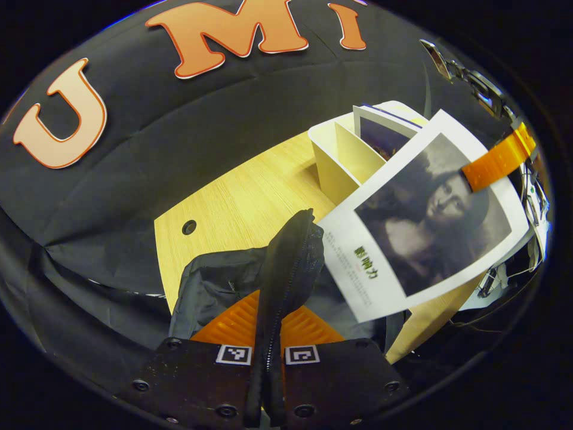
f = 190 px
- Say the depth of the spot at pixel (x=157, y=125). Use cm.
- Approximately 35.4 centimeters.
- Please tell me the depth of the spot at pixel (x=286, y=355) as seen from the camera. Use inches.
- Around 2.4 inches.
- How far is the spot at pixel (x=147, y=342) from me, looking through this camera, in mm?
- The depth is 364 millimeters.
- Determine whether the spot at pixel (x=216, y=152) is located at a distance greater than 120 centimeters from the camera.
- no
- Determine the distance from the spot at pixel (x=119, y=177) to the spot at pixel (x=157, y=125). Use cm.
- 22.0 centimeters
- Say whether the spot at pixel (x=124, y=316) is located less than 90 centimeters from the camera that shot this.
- yes
